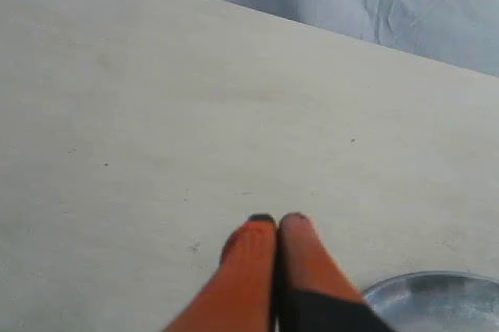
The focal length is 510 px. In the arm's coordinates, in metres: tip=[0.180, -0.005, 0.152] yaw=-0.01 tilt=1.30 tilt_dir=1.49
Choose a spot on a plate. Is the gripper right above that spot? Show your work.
Plate: pixel (483, 314)
Where the gripper would land: below the picture
Error right in the picture ~ 0.174 m
Error up in the picture ~ 0.108 m
Picture right, in the arm's axes = (cos(yaw), sin(yaw)) = (cos(-0.01), sin(-0.01)) = (1.000, -0.010)
Picture up, in the arm's axes = (-sin(yaw), cos(yaw)) = (0.010, 1.000)
Move = error right * picture right + error up * picture up = 0.174 * (1.000, -0.010) + 0.108 * (0.010, 1.000) = (0.175, 0.106) m
New position = tip + move = (0.180, -0.005) + (0.175, 0.106) = (0.355, 0.101) m
Distance to move = sqrt(0.175**2 + 0.106**2) = 0.205 m
Lined up (within 0.02 m)? 0.205 >= 0.02, so no
